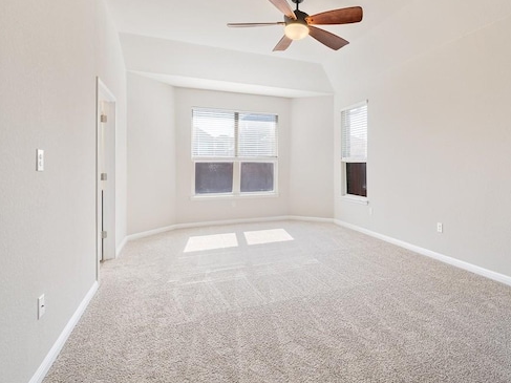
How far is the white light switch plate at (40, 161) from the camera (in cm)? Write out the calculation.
Opposite edges: (40, 149), (40, 171)
Real span: about 12.8 cm
Span in pixels = 171 - 149 = 22 px
Focal length: about 300 px
Depth = focal length * real span / span in pixels = 300 * 12.8 / 22 = 174.5 cm
